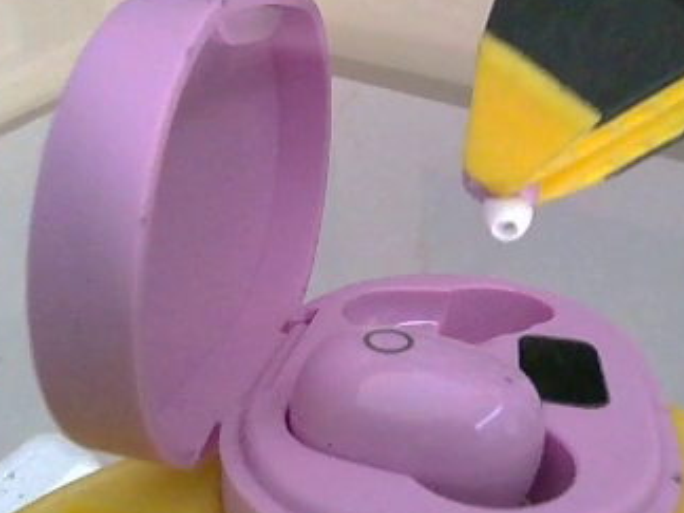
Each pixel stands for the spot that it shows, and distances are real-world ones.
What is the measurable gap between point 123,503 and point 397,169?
57.2 cm

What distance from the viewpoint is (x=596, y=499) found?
6.1 cm

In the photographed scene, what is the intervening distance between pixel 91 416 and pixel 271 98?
0.048m

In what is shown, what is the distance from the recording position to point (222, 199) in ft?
0.296

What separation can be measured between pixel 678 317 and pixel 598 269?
2.44 inches

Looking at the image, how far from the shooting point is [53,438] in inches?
16.18

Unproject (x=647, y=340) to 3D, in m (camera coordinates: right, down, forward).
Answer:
(0.175, 0.049, 0.468)

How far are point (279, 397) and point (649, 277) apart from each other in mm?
484

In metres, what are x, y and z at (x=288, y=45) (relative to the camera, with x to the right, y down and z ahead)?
(-0.006, -0.024, 0.094)

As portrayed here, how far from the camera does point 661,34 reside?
0.174 metres

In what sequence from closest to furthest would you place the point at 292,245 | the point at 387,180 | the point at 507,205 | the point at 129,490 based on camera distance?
the point at 129,490 < the point at 292,245 < the point at 507,205 < the point at 387,180

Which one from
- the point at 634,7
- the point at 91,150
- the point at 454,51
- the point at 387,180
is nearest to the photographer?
the point at 91,150

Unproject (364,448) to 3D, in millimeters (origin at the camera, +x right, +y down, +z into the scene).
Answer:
(2, 14, 65)

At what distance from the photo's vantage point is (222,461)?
2.70 inches

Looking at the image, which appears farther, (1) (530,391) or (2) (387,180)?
(2) (387,180)

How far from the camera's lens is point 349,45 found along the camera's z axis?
851 mm

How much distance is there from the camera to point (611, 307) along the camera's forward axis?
0.493 meters

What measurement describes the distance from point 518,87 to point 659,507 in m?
0.138

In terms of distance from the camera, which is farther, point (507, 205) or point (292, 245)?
point (507, 205)

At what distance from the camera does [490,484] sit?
0.064 meters

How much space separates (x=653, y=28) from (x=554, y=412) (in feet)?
0.428

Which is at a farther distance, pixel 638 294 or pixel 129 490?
pixel 638 294

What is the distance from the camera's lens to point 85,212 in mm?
55
